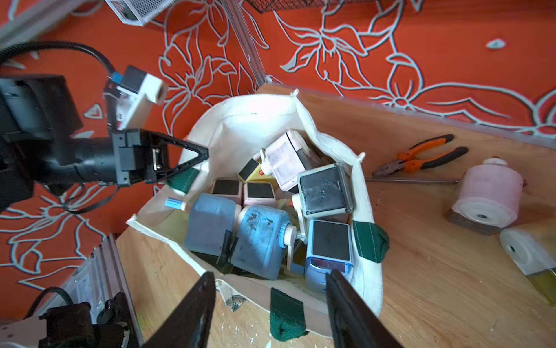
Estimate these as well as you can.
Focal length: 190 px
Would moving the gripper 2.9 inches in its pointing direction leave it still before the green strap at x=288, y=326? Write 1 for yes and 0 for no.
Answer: 0
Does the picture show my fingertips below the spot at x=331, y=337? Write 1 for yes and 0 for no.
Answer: 0.
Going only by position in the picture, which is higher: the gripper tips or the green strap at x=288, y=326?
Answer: The gripper tips.
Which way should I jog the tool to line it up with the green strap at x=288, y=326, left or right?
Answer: Right.
